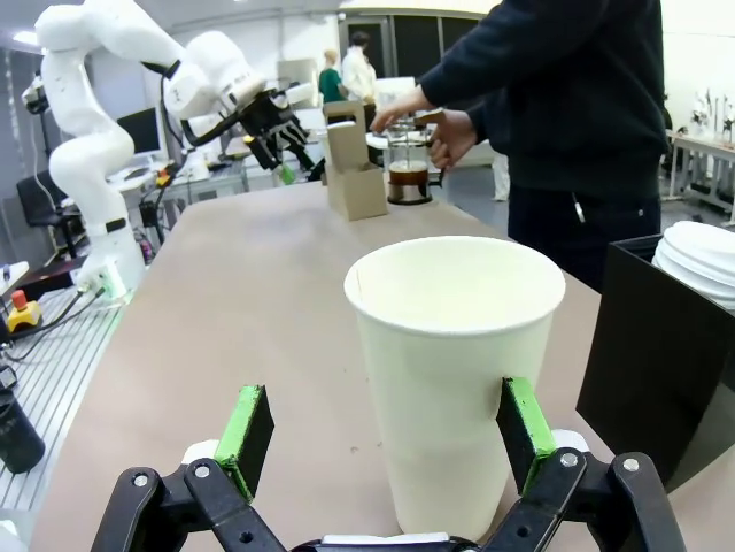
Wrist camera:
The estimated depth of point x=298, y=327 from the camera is 456mm.
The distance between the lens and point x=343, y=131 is 813mm.
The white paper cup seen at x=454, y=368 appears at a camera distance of 134mm.
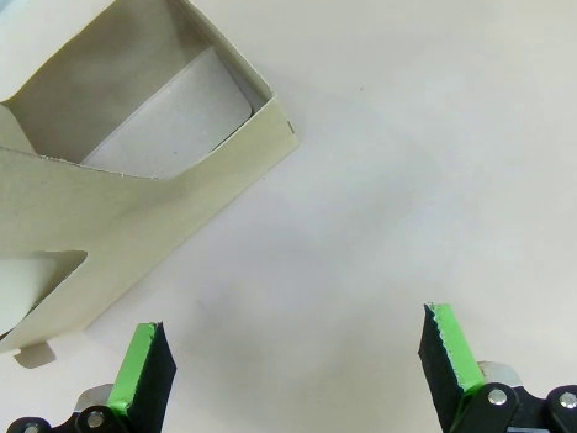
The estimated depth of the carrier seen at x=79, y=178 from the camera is 125mm.
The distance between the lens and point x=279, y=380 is 241mm.
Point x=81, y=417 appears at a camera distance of 90mm.
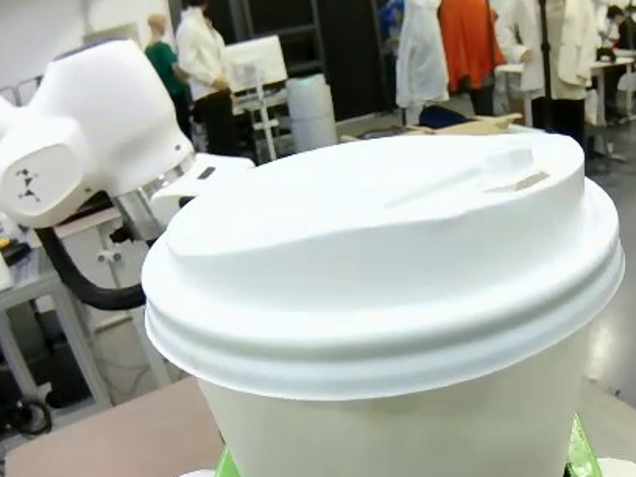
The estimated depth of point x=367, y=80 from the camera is 7030mm.
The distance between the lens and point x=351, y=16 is 6718mm.
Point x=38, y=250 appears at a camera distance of 2223mm.
